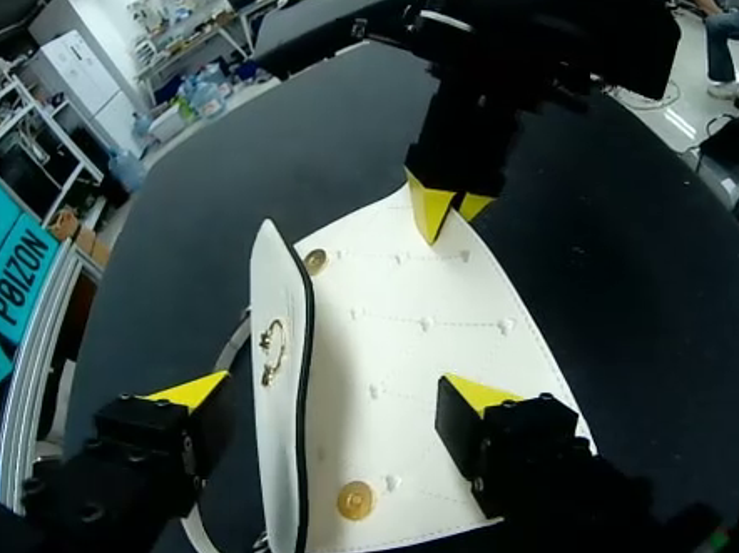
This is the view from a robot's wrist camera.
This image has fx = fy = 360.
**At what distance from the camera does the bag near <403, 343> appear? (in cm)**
17.7 cm or so.

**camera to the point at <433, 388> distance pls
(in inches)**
Somewhere near 5.9 in.

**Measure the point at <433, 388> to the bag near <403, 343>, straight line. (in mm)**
Looks like 33 mm.

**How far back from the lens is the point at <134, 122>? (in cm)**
360.9 cm or so.

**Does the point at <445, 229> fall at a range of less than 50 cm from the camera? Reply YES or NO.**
YES

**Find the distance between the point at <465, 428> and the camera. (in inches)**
Around 3.6 in.

